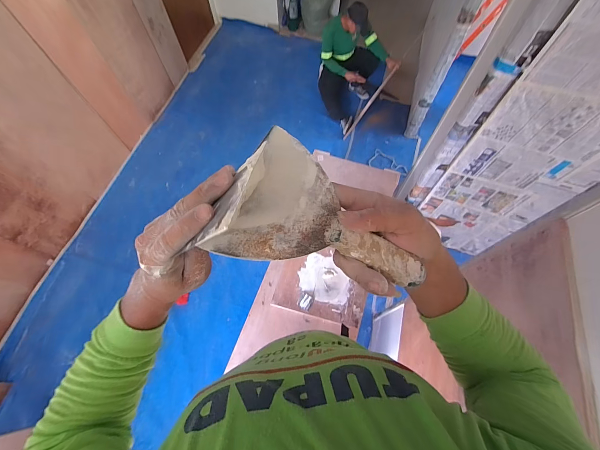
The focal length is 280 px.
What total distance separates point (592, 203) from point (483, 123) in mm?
1044

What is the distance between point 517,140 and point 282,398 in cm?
169.2

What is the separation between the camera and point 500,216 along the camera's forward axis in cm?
193.8

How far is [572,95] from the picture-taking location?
1.13 meters

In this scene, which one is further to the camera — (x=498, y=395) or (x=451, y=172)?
(x=451, y=172)

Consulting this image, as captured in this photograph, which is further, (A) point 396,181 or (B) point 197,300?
(B) point 197,300

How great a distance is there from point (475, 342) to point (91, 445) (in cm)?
43.4

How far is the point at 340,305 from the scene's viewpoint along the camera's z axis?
1.61 m

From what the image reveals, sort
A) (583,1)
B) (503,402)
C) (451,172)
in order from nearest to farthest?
1. (503,402)
2. (583,1)
3. (451,172)

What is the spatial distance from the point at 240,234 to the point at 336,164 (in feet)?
6.37

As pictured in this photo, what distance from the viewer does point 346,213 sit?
9.85 inches

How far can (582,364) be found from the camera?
46.7cm

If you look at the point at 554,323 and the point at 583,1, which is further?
the point at 583,1

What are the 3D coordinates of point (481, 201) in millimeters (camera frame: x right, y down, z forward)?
(1230, -159, 1882)

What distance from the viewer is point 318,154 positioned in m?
2.09

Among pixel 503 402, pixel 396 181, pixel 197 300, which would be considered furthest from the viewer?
pixel 197 300

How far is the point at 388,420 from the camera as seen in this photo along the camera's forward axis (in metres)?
0.23

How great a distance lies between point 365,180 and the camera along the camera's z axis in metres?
2.09

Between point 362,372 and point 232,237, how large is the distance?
0.19 metres

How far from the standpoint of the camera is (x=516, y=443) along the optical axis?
209mm

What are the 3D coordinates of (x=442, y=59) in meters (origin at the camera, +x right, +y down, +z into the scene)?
(1.190, -1.394, 2.332)

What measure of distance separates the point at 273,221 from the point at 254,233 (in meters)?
0.02

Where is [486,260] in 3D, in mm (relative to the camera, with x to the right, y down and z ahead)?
(555, 104, 827)
